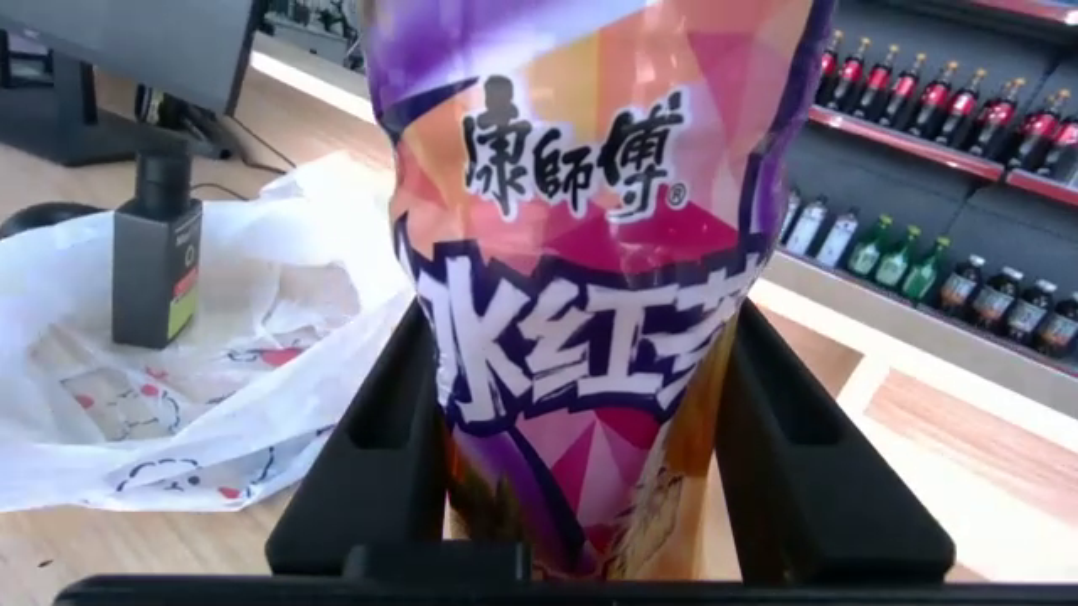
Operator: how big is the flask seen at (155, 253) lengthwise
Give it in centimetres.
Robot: 14.1 centimetres
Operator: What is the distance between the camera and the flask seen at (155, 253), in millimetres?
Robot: 365 millimetres
